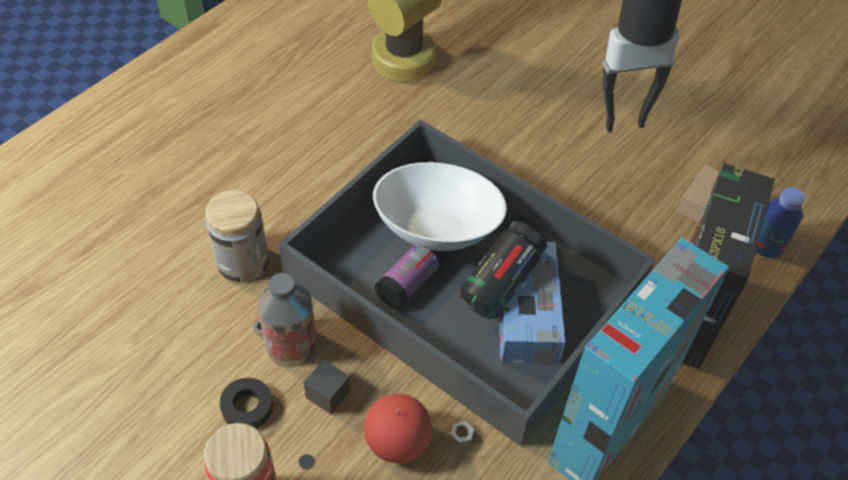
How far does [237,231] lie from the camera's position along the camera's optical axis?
1198mm

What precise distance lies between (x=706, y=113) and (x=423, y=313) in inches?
23.72

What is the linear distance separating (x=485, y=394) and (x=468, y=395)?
0.125ft

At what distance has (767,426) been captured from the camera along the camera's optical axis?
204.9cm

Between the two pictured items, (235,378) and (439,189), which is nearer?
(235,378)

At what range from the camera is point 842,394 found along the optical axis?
6.896ft

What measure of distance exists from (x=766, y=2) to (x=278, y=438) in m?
1.171

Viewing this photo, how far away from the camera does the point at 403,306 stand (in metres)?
1.269

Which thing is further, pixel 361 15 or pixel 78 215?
pixel 361 15

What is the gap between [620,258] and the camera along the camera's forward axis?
4.183 ft

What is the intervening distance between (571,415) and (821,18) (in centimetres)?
102.4

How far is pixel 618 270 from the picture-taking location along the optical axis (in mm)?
1295

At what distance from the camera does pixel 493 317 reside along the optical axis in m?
1.197

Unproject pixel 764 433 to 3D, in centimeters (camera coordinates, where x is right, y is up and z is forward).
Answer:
(74.2, -42.2, 203.9)

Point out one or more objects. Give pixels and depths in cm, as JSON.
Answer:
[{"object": "jar", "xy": [237, 235], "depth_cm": 120.6}]

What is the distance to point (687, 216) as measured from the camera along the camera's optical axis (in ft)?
4.523

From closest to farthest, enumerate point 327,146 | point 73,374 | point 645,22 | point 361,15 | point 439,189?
point 645,22 → point 73,374 → point 439,189 → point 327,146 → point 361,15

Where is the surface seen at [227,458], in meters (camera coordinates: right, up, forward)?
(-0.206, -0.229, 0.980)
